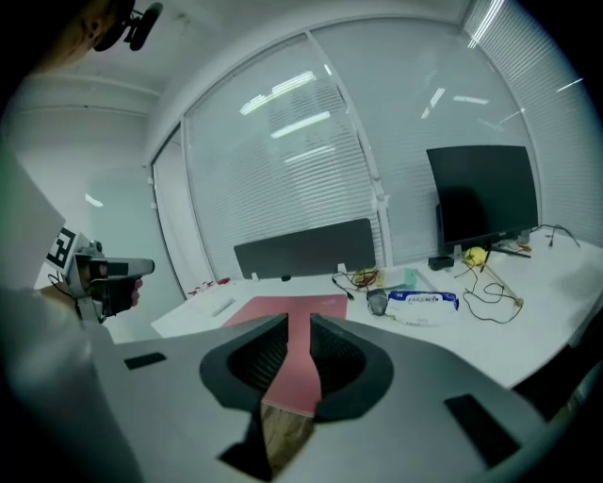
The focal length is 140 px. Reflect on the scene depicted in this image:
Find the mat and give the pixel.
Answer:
(293, 307)

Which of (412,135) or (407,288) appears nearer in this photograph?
(407,288)

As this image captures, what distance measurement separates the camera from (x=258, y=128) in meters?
0.670

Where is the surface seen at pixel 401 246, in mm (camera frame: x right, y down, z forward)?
(465, 16, 577)

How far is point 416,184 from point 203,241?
1.407 meters

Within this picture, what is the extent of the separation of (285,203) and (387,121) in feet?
2.103

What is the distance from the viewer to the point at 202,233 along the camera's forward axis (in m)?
1.001

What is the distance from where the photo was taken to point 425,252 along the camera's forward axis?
1.779 feet

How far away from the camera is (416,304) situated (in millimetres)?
286

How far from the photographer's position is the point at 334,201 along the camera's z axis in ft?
2.093

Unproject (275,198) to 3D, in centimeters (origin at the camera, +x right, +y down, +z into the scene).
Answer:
(-13.6, -23.8, 73.2)

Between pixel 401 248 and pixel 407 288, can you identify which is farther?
pixel 401 248

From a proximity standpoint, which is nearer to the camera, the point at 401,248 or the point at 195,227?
the point at 401,248

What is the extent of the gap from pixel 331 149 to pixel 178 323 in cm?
110.7

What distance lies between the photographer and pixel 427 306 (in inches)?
10.38

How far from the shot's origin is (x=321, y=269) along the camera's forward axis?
0.701 m

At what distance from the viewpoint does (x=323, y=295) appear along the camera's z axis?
0.531 meters

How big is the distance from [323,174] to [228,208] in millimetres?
629
